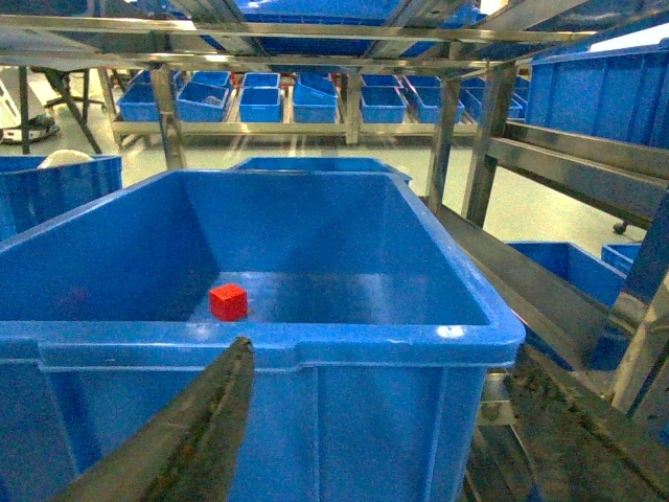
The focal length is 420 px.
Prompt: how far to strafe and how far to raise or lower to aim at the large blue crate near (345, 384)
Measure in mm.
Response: 9 mm left / 95 mm down.

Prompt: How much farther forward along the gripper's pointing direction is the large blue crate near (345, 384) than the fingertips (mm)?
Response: 80 mm.

